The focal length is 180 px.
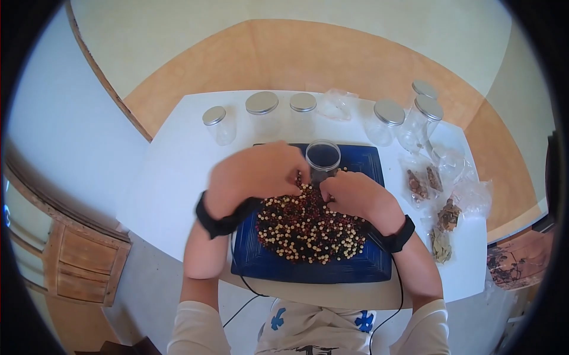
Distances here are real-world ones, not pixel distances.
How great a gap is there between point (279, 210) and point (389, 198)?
0.214 m

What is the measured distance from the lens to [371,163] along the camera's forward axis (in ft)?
1.291

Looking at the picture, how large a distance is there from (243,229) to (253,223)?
1.01 inches

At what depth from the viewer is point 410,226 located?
0.221 m

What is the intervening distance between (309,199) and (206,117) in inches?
12.95

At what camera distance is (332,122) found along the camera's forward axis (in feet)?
1.584

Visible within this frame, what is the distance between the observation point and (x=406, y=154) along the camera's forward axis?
41.3cm

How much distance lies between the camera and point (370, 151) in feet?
1.335

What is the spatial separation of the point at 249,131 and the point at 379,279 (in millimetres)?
490

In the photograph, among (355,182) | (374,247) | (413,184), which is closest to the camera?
(355,182)

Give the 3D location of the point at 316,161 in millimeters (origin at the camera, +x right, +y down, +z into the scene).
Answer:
(77, -36, 401)

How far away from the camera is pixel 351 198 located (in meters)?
0.267

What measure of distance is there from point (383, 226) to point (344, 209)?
71 mm

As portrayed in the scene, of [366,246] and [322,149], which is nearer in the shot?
[366,246]

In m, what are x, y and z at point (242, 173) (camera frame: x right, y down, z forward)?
(-0.043, -0.004, 0.193)

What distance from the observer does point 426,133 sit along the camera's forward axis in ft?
1.376

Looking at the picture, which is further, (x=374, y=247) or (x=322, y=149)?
(x=322, y=149)

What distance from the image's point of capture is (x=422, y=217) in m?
0.327

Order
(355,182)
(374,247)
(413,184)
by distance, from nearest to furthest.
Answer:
(355,182) < (374,247) < (413,184)

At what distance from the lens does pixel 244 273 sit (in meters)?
0.314

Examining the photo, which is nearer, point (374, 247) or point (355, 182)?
point (355, 182)

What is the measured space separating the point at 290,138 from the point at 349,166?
0.561 feet

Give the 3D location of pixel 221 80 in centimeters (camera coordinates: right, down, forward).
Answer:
(-46.6, -73.8, 119.9)
